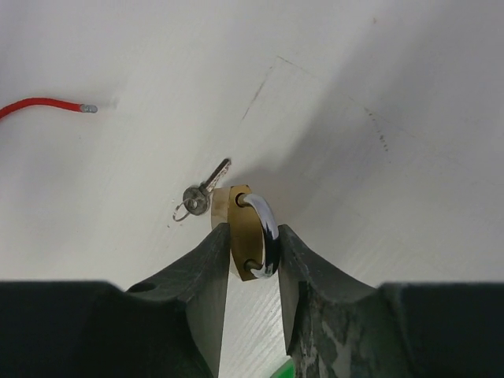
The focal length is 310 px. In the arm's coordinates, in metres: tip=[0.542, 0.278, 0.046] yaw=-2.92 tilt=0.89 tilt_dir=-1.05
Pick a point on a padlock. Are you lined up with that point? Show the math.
Padlock: pixel (239, 208)
Going straight down, the gripper lands at: (256, 229)
Gap right in the image: about -0.010 m
Gap up in the image: about 0.010 m
Image right, in the arm's axes = (cos(yaw), sin(yaw)) = (cos(-2.92), sin(-2.92)) = (-0.976, -0.220)
Image up, in the arm's axes = (-sin(yaw), cos(yaw)) = (0.220, -0.976)
Move = gap right * image right + gap up * image up = -0.010 * (-0.976, -0.220) + 0.010 * (0.220, -0.976) = (0.012, -0.008) m
Goal = tip + move = (0.542, 0.278) + (0.012, -0.008) = (0.554, 0.270) m
Distance to move = sqrt(0.012^2 + (-0.008)^2) = 0.014 m
Lined up (within 0.02 m)? 0.014 < 0.02, so yes
